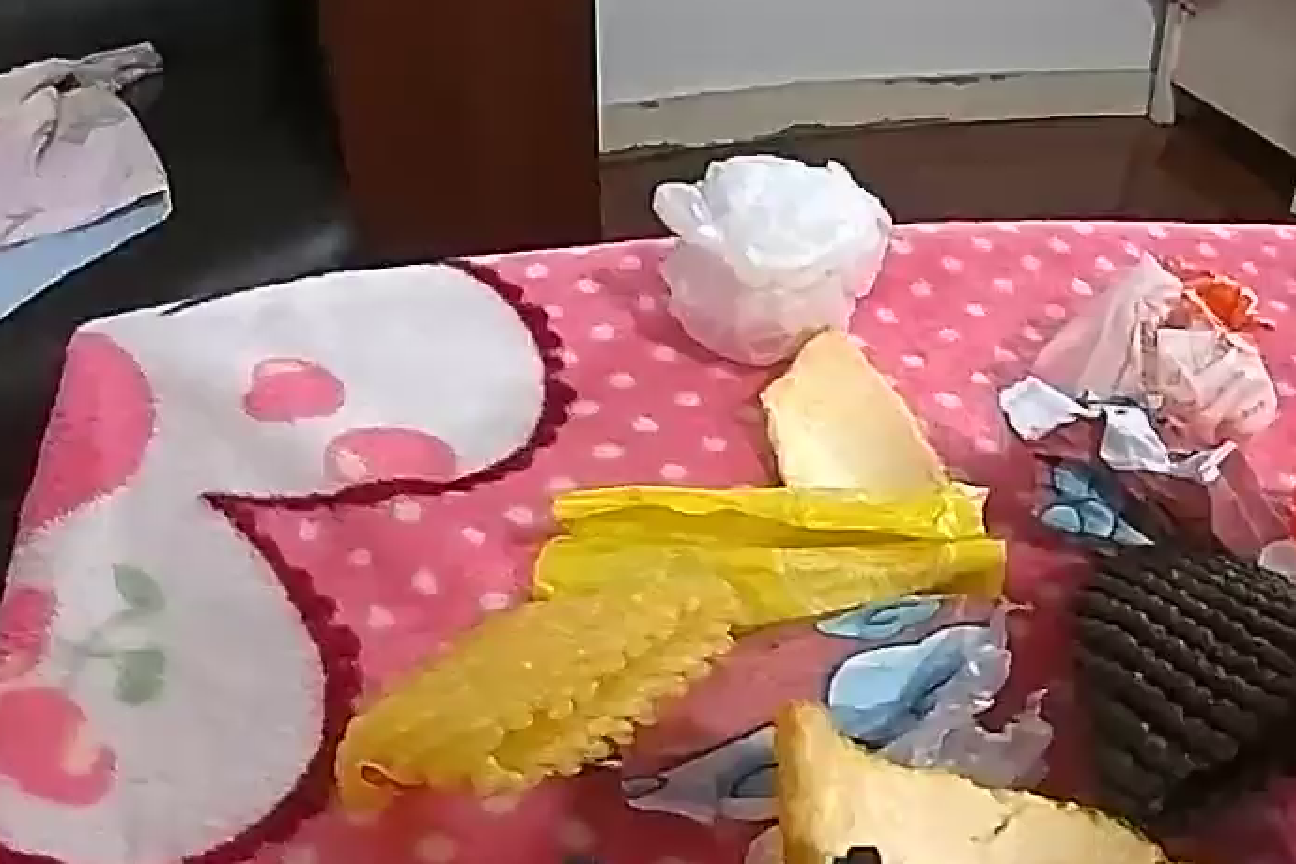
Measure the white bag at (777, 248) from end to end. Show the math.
Physical span ≈ 5.2 cm
Edge pixels: (761, 156), (795, 348)
Span in the image = √((795 - 761)² + (348 - 156)²) = 195 px
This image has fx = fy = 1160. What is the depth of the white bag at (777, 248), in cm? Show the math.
Distance = focal length · physical span / span in the image = 1160 · 5.2 / 195 = 30.9 cm
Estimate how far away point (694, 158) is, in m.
1.581
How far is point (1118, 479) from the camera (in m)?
0.256
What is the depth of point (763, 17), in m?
1.517
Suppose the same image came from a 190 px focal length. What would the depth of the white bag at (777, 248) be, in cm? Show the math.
Distance = focal length · physical span / span in the image = 190 · 5.2 / 195 = 5.1 cm
